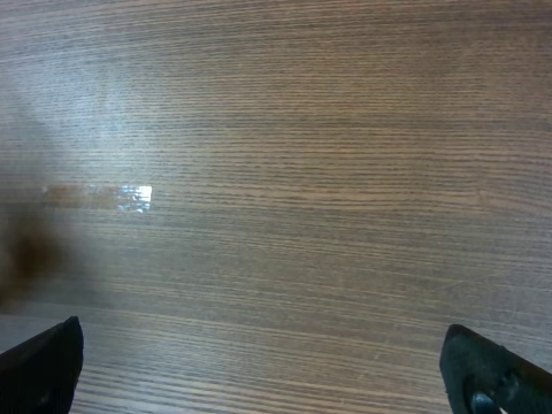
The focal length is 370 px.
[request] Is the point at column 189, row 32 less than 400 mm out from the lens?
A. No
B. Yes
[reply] B
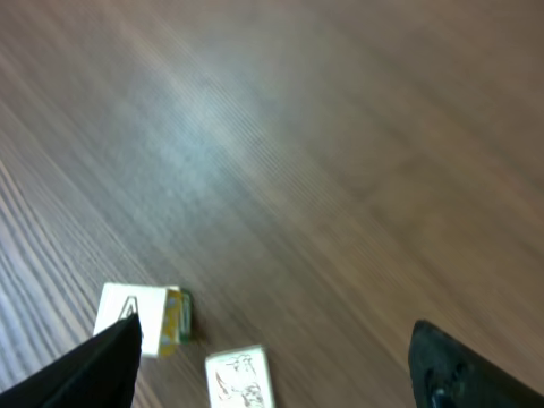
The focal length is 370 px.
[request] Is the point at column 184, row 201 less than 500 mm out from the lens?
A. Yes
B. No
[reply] A
